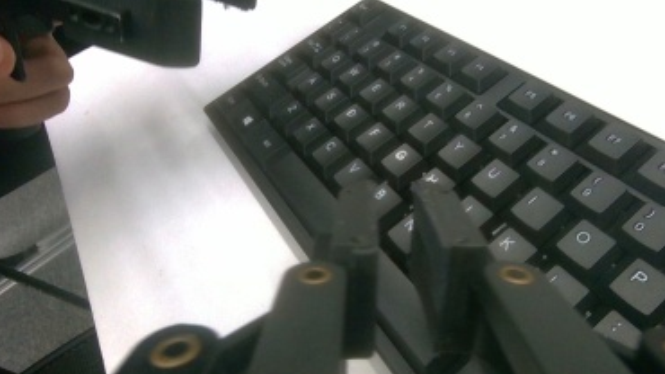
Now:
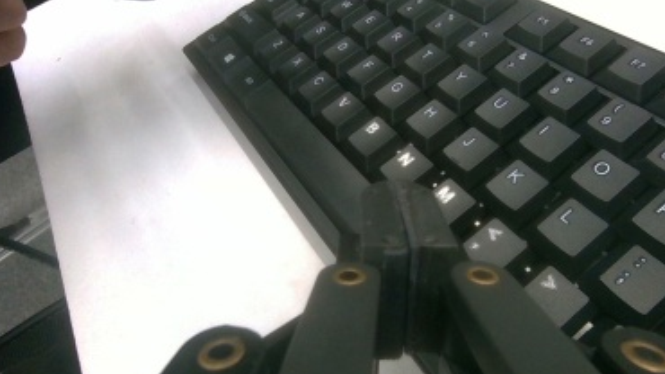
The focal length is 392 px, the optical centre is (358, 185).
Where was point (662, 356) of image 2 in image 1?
on the gripper
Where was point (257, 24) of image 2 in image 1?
[273, 88]
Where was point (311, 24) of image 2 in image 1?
[323, 90]
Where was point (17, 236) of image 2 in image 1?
[22, 265]
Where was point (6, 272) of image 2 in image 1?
[13, 300]
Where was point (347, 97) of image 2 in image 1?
[357, 164]
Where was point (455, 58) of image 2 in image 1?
[453, 127]
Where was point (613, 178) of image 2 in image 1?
[593, 247]
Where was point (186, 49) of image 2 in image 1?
[207, 109]
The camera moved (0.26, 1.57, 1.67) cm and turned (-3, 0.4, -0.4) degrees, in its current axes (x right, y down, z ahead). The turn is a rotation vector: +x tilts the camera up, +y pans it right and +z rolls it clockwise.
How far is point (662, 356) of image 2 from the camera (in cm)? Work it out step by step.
In image 1: it moves with the camera, so can't triangulate
Depth by eye ≈ 5.2 cm
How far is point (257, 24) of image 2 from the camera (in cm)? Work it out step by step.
In image 1: (273, 88)
Lens distortion: small
Without the rotation = (273, 88) rotated by (3, -0.4, 0.4) degrees = (270, 65)
Parallax in y = 65 - 24 = 41 px
Pixels from centre = 65 - 185 = -120 px
Depth = (focal length × move down - pixels from centre × move ahead) / parallax = (392 × 1.57 - (-120) × 1.67) / 41 = (615.44 - (-200.4)) / 41 = 815.84 / 41 = 19.9 cm
